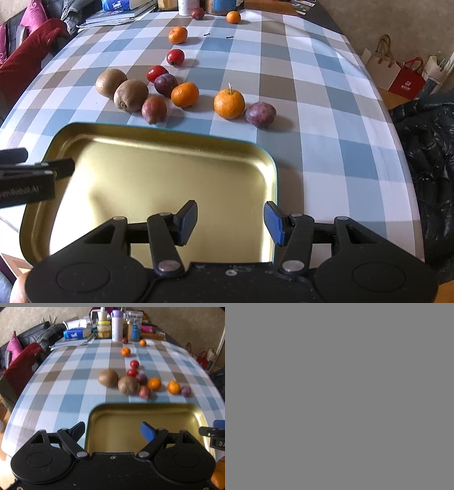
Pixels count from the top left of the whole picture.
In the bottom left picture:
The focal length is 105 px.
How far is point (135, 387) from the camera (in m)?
0.266
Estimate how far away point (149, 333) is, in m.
0.636
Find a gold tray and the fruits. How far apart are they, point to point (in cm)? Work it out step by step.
Gold tray: pixel (140, 409), depth: about 24.7 cm
Fruits: pixel (127, 386), depth: about 26.1 cm
Difference in the image plane: about 6.5 cm
Depth difference = 26.1 - 24.7 = 1.4 cm
Distance = sqrt(difference in the image plane^2 + depth difference^2) = sqrt(6.5^2 + 1.4^2) = 6.6 cm
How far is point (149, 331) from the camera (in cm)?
64.4
